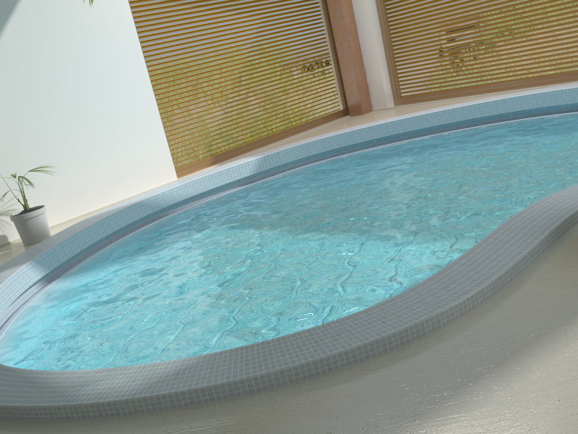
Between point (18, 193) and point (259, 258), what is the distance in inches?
147

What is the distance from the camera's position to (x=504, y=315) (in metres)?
3.15

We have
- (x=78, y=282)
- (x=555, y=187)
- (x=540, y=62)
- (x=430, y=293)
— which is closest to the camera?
(x=430, y=293)

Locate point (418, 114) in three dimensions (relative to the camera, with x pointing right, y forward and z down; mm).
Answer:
(1887, 9819, -1489)

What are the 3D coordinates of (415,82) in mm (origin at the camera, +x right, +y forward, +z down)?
(2230, 11972, -2370)

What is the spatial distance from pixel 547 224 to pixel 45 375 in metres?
2.99

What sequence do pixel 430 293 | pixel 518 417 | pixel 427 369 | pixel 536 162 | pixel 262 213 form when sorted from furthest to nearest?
1. pixel 262 213
2. pixel 536 162
3. pixel 430 293
4. pixel 427 369
5. pixel 518 417

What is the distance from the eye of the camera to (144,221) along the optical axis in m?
8.36

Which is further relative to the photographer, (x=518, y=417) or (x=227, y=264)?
(x=227, y=264)

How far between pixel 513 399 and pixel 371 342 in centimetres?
72

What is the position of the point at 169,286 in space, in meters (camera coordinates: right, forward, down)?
(-1.02, 5.63, 0.60)

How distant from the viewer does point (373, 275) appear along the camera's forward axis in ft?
15.7

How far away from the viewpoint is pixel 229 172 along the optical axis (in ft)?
30.1

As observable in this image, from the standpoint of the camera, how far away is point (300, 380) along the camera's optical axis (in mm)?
2965

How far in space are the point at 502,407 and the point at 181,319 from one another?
2834 millimetres

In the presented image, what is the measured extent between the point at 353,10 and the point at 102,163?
18.1 ft

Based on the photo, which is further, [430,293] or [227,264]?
[227,264]

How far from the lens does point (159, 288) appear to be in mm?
5636

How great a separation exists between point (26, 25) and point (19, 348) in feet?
15.2

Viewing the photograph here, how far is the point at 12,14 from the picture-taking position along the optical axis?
788 centimetres

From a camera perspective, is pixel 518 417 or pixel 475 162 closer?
pixel 518 417

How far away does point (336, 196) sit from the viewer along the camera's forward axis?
749 centimetres

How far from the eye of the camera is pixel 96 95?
8.67m
